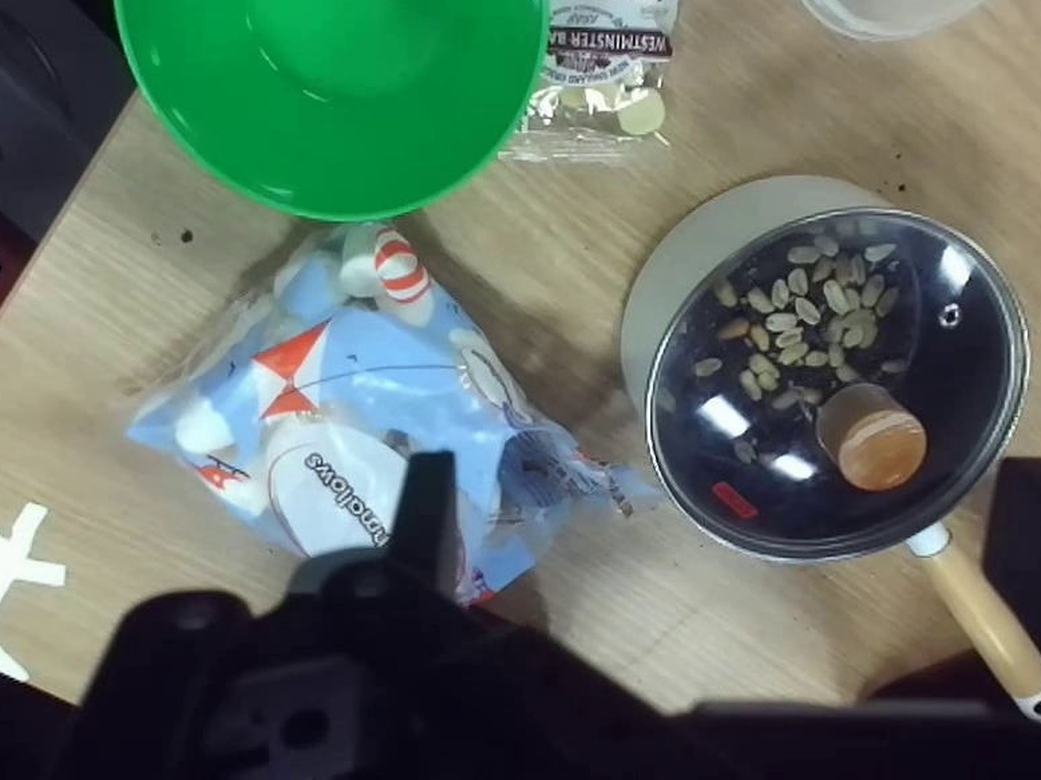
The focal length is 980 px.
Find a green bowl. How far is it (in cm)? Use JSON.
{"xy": [329, 6], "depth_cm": 42.1}
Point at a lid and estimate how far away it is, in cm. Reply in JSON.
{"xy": [859, 296], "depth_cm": 49.6}
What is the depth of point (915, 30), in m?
0.39
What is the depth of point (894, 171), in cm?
48.1
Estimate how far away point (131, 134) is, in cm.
43.5
